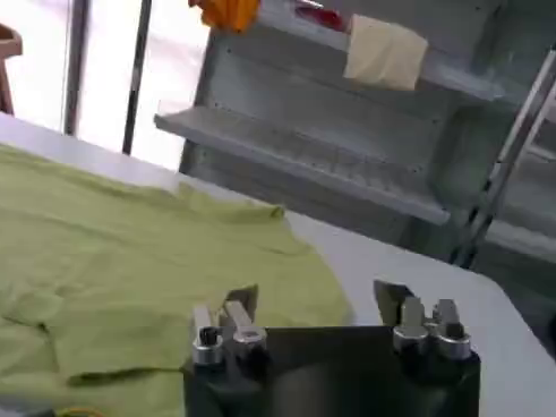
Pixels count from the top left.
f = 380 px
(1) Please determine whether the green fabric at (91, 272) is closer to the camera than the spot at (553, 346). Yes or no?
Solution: Yes
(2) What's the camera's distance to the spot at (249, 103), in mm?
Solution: Approximately 1421mm
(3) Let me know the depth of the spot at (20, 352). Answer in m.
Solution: Approximately 0.23m
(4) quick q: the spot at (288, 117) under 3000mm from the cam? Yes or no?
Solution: Yes
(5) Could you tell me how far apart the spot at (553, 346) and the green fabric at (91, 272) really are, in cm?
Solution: Approximately 144cm
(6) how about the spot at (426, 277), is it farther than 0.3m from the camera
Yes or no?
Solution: Yes
